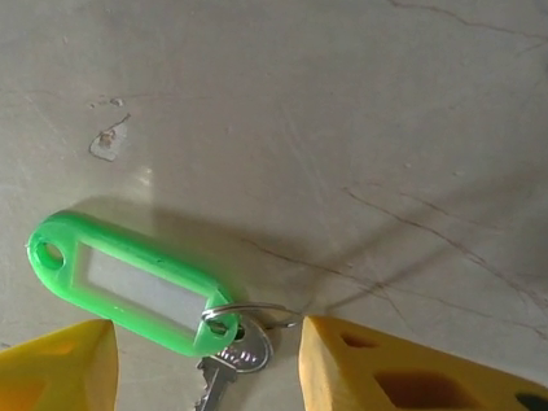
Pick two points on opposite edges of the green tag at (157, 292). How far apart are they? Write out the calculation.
Real span ≈ 4.8 cm
Edges: (33, 234), (236, 330)
Apparent span = √((236 - 33)² + (330 - 234)²) = 225 px
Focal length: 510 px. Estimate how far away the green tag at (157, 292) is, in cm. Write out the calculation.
Depth = focal length · real span / apparent span = 510 · 4.8 / 225 = 10.9 cm
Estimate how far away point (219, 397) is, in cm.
11.7
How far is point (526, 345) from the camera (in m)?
0.09
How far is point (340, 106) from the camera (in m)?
0.08
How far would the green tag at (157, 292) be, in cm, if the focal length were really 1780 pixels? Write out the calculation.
Depth = focal length · real span / apparent span = 1780 · 4.8 / 225 = 38.0 cm
